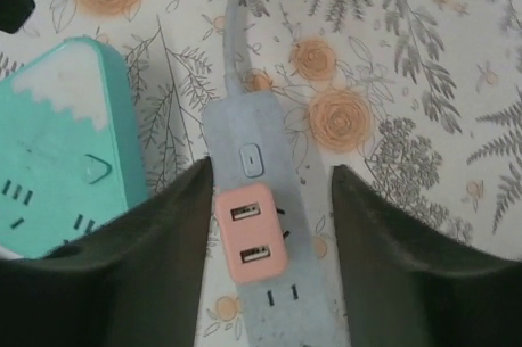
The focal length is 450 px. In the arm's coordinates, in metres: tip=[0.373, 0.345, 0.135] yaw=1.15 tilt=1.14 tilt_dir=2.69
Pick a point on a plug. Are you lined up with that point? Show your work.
Plug: pixel (253, 241)
Where the gripper would land, going straight down: (267, 188)
Error right in the image ≈ -0.005 m
Error up in the image ≈ -0.022 m
Image right, in the arm's axes = (cos(yaw), sin(yaw)) = (cos(1.15), sin(1.15)) = (0.408, 0.913)
Image up, in the arm's axes = (-sin(yaw), cos(yaw)) = (-0.913, 0.408)
Move = error right × image right + error up × image up = -0.005 × (0.408, 0.913) + (-0.022) × (-0.913, 0.408) = (0.018, -0.014) m
New position = tip + move = (0.373, 0.345) + (0.018, -0.014) = (0.391, 0.331) m
Distance to move = √(0.018² + (-0.014)²) = 0.023 m
Lined up (within 0.02 m)? 0.023 ≥ 0.02, so no
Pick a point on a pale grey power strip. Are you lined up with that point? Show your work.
Pale grey power strip: pixel (299, 345)
Where the gripper would land, going straight down: (267, 188)
Error right in the image ≈ 0.018 m
Error up in the image ≈ -0.073 m
Image right, in the arm's axes = (cos(yaw), sin(yaw)) = (cos(1.15), sin(1.15)) = (0.408, 0.913)
Image up, in the arm's axes = (-sin(yaw), cos(yaw)) = (-0.913, 0.408)
Move = error right × image right + error up × image up = 0.018 × (0.408, 0.913) + (-0.073) × (-0.913, 0.408) = (0.074, -0.013) m
New position = tip + move = (0.373, 0.345) + (0.074, -0.013) = (0.447, 0.332) m
Distance to move = √(0.074² + (-0.013)²) = 0.075 m
Lined up (within 0.02 m)? 0.075 ≥ 0.02, so no
